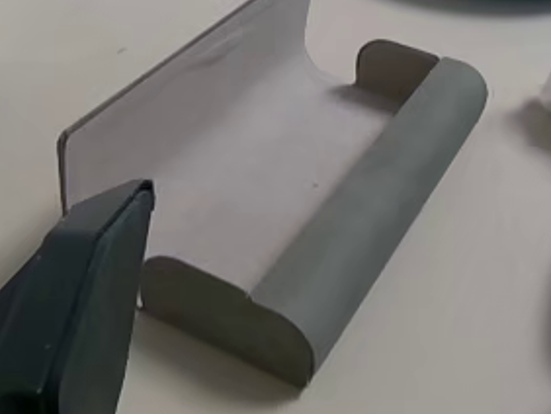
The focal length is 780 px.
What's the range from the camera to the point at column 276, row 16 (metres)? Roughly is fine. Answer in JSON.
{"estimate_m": 0.30}
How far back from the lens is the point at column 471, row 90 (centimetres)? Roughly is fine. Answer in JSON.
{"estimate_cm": 30}
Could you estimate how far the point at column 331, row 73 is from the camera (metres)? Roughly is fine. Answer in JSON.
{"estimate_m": 0.35}
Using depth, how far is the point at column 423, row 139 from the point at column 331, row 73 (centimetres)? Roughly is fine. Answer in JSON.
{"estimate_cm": 9}
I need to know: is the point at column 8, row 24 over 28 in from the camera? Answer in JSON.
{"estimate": false}
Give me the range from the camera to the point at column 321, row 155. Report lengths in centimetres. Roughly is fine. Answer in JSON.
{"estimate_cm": 30}
